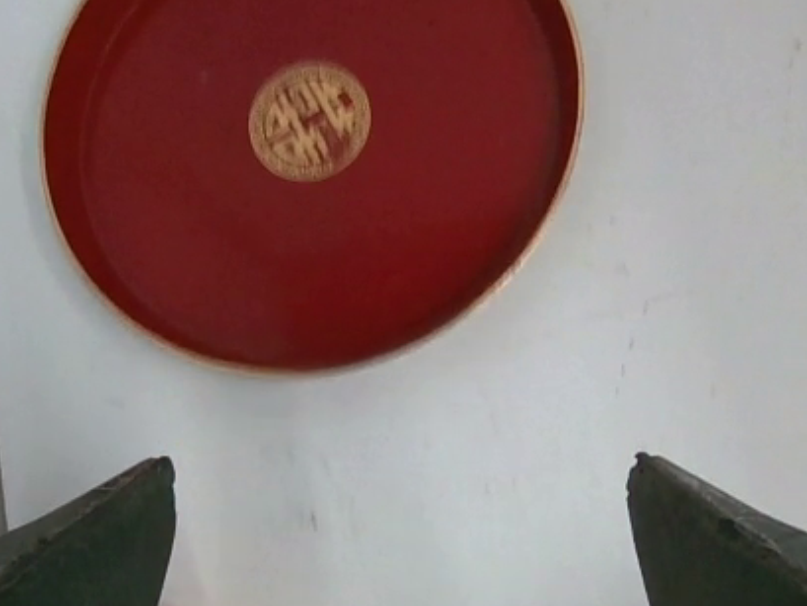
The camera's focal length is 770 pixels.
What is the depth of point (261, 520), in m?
0.411
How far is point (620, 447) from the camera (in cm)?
39.3
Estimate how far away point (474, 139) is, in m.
0.424
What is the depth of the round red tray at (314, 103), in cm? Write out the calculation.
Actual size ≈ 30.0 cm
Opposite edges: (44, 138), (577, 138)
Size in the image = 577 - 44 = 533 px
Depth = focal length × actual size / size in the image = 770 × 30.0 / 533 = 43.3 cm
